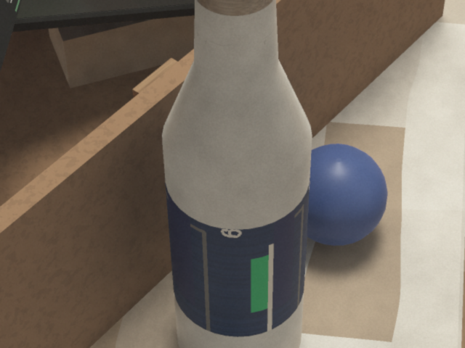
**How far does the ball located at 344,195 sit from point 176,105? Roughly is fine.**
143 millimetres

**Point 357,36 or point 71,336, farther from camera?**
point 357,36

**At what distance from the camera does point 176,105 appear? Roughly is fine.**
488 millimetres

